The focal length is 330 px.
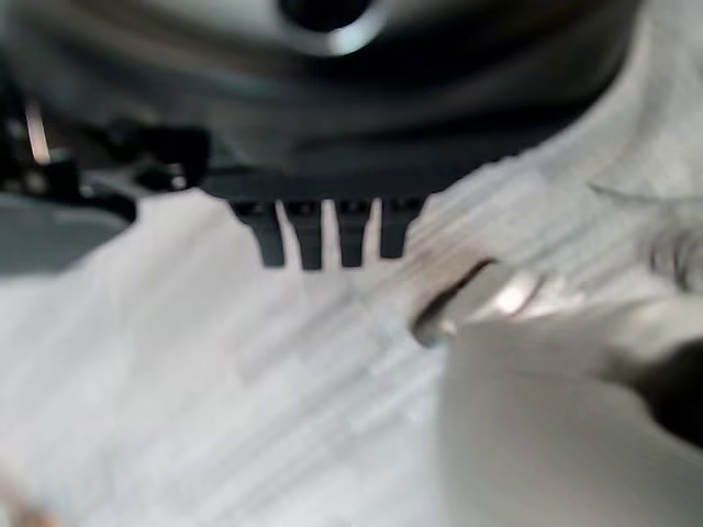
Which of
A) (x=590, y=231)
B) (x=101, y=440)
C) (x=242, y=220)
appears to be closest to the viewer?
(x=242, y=220)

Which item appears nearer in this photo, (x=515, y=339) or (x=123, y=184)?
(x=123, y=184)

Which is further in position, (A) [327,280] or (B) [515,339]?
(A) [327,280]

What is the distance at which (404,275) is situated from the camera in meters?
0.615

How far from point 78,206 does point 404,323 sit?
548mm

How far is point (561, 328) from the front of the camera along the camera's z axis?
0.251m

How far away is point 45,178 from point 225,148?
9.2 centimetres

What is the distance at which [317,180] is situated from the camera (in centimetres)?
8.7

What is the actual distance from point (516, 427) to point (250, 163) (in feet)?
0.729

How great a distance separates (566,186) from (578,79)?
2.007 ft

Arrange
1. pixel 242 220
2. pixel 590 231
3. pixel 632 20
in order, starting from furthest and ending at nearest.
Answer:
pixel 590 231
pixel 242 220
pixel 632 20

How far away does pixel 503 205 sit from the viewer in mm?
586

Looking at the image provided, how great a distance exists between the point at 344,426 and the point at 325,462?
10.3 centimetres

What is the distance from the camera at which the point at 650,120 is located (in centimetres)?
54.8

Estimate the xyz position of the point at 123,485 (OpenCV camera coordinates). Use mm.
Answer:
(-566, 527, 824)

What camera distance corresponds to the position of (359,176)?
8.4cm

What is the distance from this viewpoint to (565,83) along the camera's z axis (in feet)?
0.213

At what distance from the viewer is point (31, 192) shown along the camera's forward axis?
0.113 meters

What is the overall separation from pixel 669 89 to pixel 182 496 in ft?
4.192

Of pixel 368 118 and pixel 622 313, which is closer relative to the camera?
pixel 368 118

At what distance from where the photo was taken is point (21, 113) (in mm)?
92

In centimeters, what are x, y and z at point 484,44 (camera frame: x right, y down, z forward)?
(2.2, -3.8, 5.4)

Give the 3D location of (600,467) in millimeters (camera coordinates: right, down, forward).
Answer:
(117, 90, 154)
